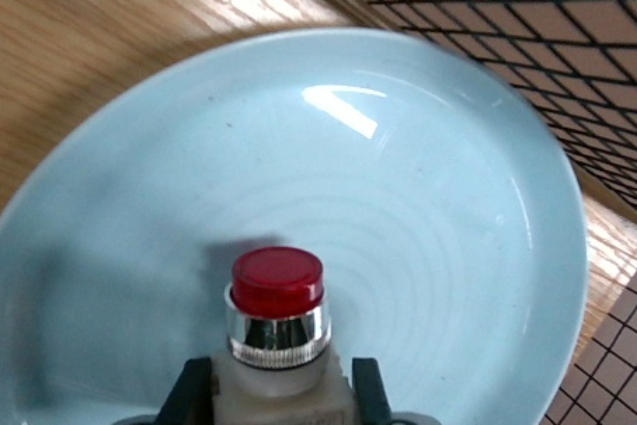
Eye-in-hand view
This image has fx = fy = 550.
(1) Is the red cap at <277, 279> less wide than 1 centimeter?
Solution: nope
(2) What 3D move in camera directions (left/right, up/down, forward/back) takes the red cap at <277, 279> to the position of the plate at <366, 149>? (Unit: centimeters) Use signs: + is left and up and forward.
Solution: (-2.3, 3.2, 2.1)
